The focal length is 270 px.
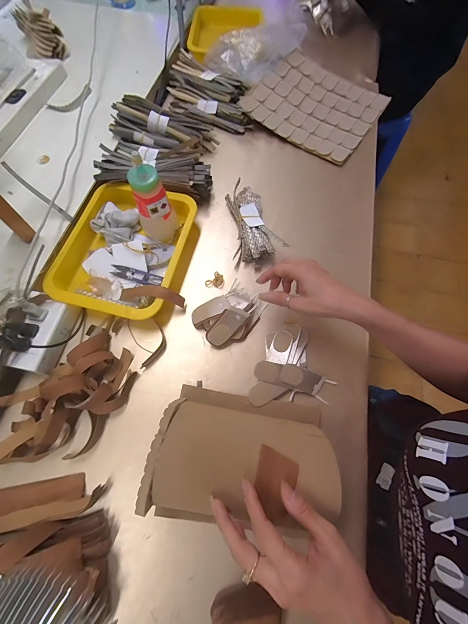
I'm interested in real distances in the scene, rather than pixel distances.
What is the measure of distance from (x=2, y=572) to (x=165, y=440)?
0.22 metres

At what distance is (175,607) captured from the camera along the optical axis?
1.042 ft

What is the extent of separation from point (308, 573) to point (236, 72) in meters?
0.88

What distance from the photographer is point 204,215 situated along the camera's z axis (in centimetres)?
53.5

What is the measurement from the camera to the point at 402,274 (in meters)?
1.34

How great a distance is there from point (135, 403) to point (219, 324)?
0.17m

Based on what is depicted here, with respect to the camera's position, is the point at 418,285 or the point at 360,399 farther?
the point at 418,285

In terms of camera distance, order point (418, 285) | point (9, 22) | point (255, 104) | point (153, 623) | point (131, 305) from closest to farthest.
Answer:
1. point (153, 623)
2. point (131, 305)
3. point (255, 104)
4. point (9, 22)
5. point (418, 285)

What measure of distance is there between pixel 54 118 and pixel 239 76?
1.404 ft

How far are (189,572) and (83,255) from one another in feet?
1.63

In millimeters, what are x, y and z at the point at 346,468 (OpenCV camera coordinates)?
(156, 216, 369)

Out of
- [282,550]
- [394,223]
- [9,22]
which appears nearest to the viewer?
[282,550]

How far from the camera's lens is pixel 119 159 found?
0.50 metres

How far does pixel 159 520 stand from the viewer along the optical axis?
34.2cm

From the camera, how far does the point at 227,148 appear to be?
0.60 meters

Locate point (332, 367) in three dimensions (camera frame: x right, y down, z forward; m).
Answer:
(0.156, 0.087, 0.423)

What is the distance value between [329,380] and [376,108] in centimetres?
67.2

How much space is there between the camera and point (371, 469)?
1.250 feet

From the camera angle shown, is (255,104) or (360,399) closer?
(360,399)

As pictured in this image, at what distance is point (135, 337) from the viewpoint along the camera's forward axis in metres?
0.43

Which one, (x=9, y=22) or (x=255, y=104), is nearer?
(x=255, y=104)

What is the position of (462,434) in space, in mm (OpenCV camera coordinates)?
(191, 102, 222)

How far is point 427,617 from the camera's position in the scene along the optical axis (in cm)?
20.1
